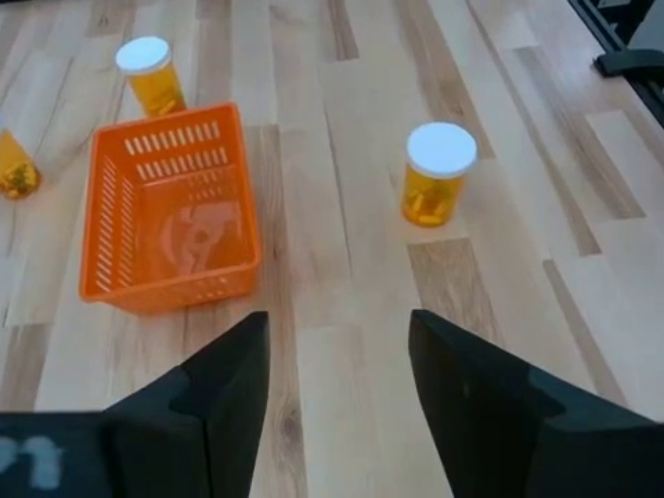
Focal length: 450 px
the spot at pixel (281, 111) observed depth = 17 in.
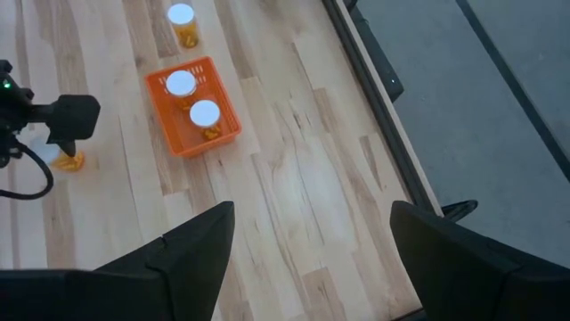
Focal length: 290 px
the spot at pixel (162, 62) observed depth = 21 in.
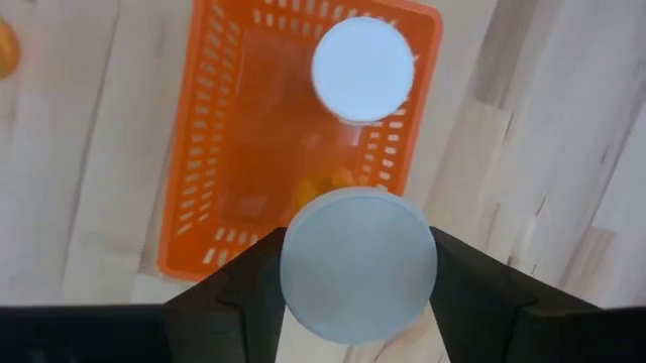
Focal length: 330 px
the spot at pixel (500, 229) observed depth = 9 in.
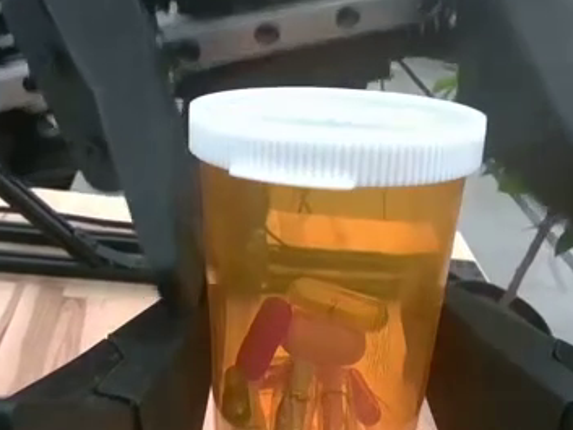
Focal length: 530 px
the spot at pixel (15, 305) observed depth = 22 in.
